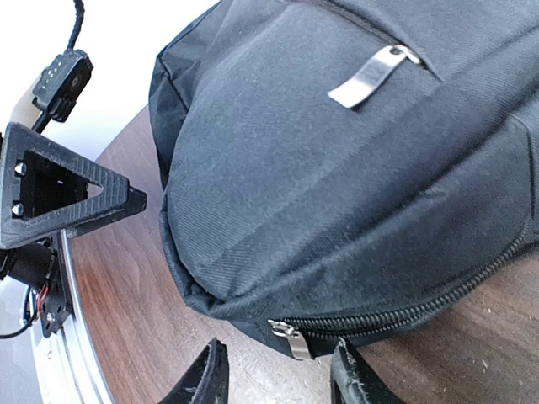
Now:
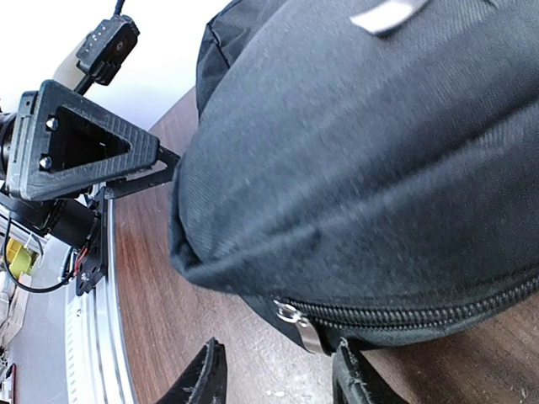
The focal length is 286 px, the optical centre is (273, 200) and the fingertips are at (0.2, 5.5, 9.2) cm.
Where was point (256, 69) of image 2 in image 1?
[227, 117]
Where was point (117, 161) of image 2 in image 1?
[90, 203]
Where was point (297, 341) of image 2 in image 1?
[285, 352]
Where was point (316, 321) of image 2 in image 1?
[305, 332]
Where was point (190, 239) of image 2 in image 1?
[201, 281]
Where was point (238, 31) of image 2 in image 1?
[189, 63]
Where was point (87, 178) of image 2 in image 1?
[61, 223]
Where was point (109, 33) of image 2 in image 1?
[65, 69]
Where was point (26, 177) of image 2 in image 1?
[0, 225]
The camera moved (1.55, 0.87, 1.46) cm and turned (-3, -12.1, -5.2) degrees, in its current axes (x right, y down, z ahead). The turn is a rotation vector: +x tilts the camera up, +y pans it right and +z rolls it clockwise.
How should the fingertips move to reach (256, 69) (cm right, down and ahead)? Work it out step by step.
Match in image 1: (227, 117)
Lens distortion: small
Corrected for the turn = (227, 117) rotated by (3, 12.1, 5.2) degrees = (296, 100)
Shift in x = 296 - 256 = 40 px
Pixels from centre = 296 - 273 = 23 px
Depth = (focal length × move right - pixels from centre × move ahead) / shift = (286 × 1.55 - 23 × 1.46) / 40 = (443.3 - 33.58) / 40 = 409.72 / 40 = 10.2 cm
Right of the camera ≈ -0.7 cm
Down from the camera ≈ -5.0 cm
From the fingertips = (right, down, depth) - fingertips = (-0.7, -5.0, 10.2) - (0.2, 5.5, 9.2) = (-0.9, -10.5, 1.0) cm
Is that point where the fingertips would close? no
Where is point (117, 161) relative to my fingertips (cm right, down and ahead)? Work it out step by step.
Match in image 1: (90, 203)
Lens distortion: too large to triangulate
Depth ≈ 13.3 cm
Right of the camera ≈ -8.1 cm
Down from the camera ≈ -2.0 cm
From the fingertips = (right, down, depth) - fingertips = (-8.1, -2.0, 13.3) - (0.2, 5.5, 9.2) = (-8.3, -7.5, 4.1) cm
Is that point where the fingertips would close? no
